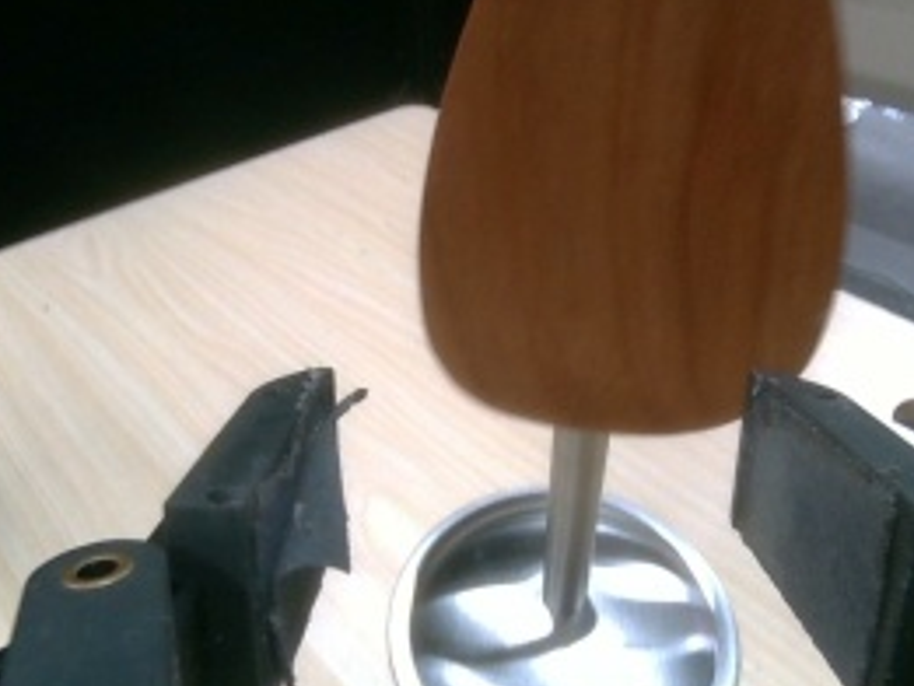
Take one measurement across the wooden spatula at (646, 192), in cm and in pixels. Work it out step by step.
Real size ≈ 7.3 cm
Edges: (428, 192), (842, 192)
Size in pixels = 842 − 428 = 414 px
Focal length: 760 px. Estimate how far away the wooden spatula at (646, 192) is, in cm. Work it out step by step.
Depth = focal length × real size / size in pixels = 760 × 7.3 / 414 = 13.4 cm
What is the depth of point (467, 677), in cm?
30.9
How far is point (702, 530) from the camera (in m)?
0.371
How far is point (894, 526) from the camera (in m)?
0.069
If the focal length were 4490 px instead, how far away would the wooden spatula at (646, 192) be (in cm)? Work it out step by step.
Depth = focal length × real size / size in pixels = 4490 × 7.3 / 414 = 79.2 cm
